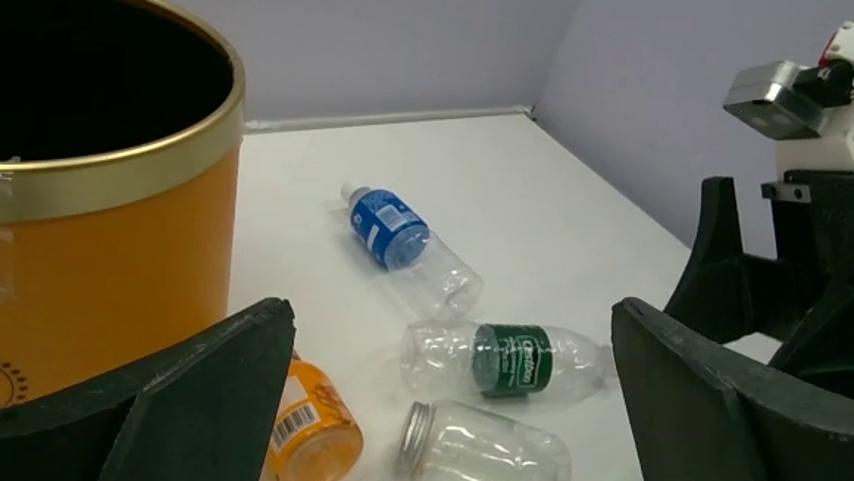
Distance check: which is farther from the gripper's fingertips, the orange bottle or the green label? the green label
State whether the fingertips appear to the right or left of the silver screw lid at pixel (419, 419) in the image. right
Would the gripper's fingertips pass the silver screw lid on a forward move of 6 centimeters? no
